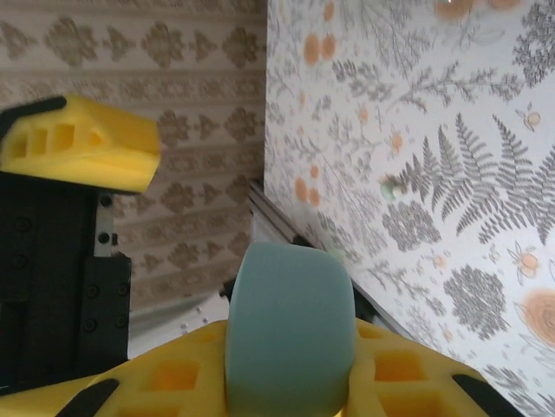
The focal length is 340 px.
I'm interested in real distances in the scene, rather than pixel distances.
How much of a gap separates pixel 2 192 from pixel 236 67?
55.3 centimetres

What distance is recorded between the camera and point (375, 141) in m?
0.366

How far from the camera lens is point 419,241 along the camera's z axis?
1.094 ft

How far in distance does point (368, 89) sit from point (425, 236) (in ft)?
0.539

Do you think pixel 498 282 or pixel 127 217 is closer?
pixel 498 282

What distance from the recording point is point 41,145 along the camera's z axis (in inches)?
4.81

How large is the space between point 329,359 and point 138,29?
618mm

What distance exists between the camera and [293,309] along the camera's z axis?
6.4 centimetres

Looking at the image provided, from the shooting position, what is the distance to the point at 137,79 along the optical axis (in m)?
0.568

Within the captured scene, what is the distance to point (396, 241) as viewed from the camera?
1.189 ft

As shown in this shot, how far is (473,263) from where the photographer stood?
0.927 feet

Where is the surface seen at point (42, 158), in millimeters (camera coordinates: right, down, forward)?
(-86, -18, 121)

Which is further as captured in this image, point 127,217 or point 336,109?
point 127,217

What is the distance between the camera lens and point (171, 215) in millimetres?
698

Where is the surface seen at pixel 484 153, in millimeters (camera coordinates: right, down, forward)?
(158, -42, 259)

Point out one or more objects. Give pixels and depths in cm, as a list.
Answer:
- case [290,330]: 6.2 cm
- earbud [388,186]: 36.1 cm

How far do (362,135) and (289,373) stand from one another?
1.156 feet

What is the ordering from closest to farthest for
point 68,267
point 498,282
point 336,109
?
1. point 68,267
2. point 498,282
3. point 336,109
